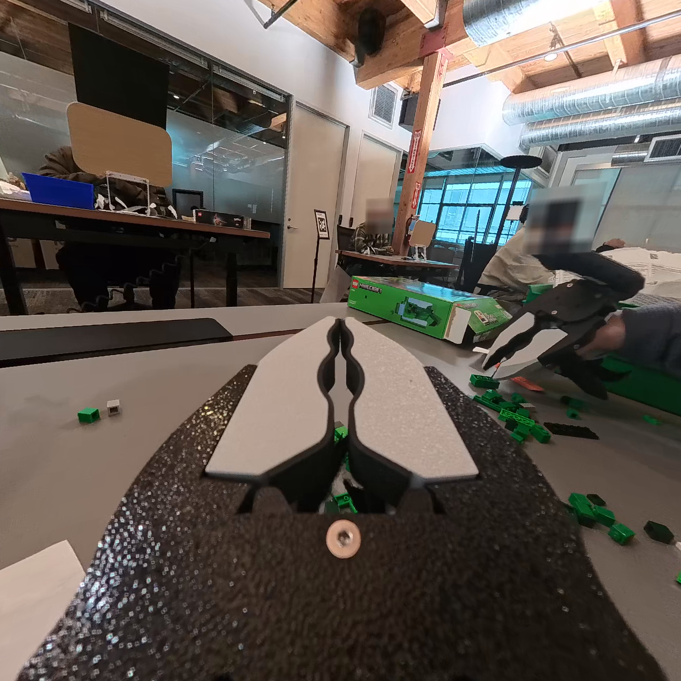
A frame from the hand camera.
[request] What is the depth value of the point at column 301, row 645 (meters)?
[reply] About 0.04 m.
[request] The point at column 549, row 105 is how far from the camera (meters)?
[reply] About 3.78 m.
[request] The point at column 624, row 51 is it farther from camera than the point at column 532, row 66?
[reply] No.
[request] Is the point at column 123, row 78 nearer the camera than the point at column 369, row 402 is?
[reply] No.
[request] What distance separates the point at column 343, row 219 from the camera (meters)?
[reply] About 4.63 m.
